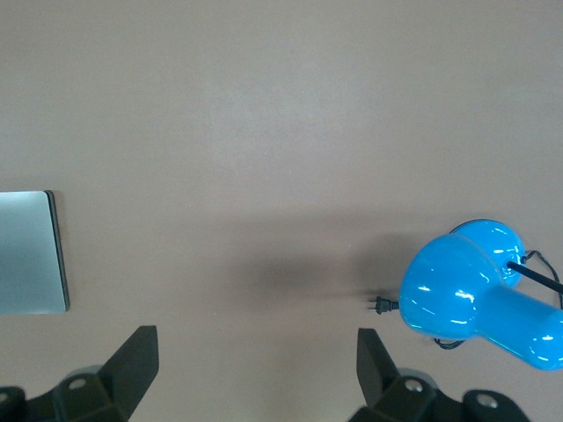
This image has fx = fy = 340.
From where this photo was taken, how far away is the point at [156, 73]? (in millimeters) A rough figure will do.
523
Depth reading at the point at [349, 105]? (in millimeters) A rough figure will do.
525
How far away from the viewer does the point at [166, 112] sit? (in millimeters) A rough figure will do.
532
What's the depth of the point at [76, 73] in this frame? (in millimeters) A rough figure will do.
525
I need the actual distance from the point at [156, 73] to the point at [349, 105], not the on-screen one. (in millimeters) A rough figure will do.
303
